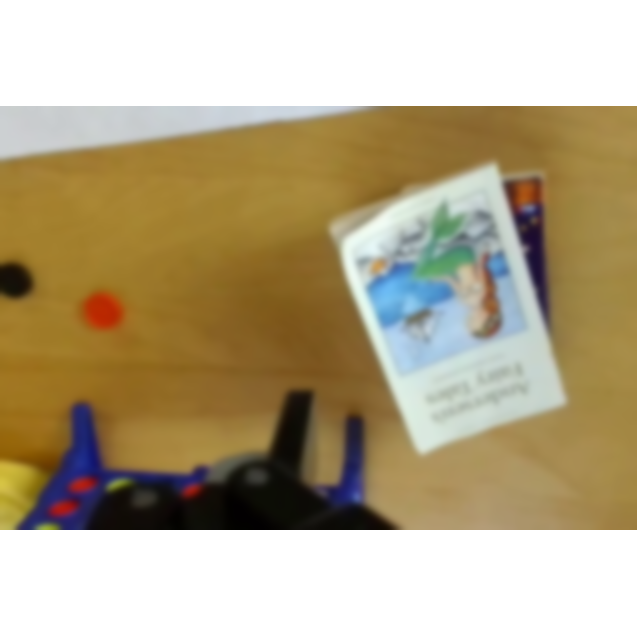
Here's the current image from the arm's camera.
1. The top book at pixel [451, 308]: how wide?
126 millimeters
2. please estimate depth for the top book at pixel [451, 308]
466 millimeters
